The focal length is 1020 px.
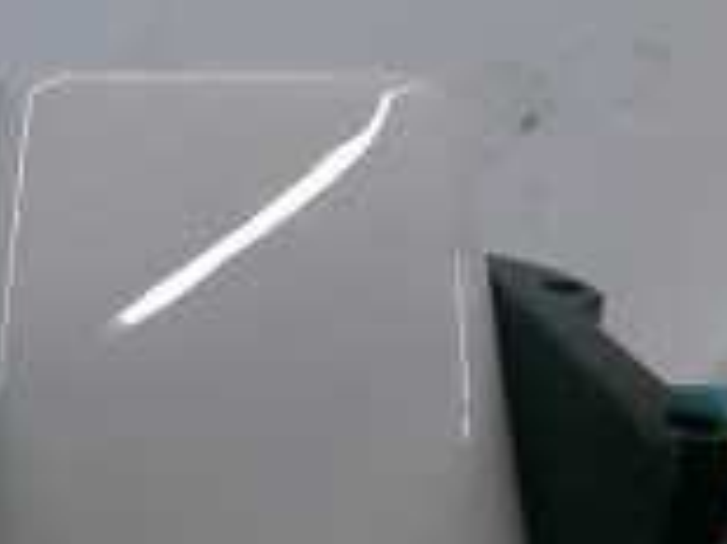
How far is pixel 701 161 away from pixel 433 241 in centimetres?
12.6

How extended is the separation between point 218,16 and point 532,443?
149mm

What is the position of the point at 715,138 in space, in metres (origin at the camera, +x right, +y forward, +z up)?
(0.063, 0.211, 0.025)

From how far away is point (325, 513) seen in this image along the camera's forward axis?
83mm

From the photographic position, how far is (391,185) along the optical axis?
0.315 ft

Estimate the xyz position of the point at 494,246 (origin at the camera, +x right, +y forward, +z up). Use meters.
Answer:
(0.022, 0.191, 0.004)

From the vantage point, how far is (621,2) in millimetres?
228

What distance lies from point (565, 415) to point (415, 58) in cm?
14.0

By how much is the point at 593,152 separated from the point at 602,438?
0.437 ft

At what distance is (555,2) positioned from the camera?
0.23m

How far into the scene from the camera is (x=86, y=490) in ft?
0.25

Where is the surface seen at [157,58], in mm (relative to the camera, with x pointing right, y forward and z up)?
(-42, 206, 44)

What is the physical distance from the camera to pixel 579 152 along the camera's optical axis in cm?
20.5

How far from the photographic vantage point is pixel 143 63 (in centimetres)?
20.5

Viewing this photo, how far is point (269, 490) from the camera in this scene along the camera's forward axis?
0.08 metres

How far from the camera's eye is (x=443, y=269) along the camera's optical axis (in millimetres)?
94
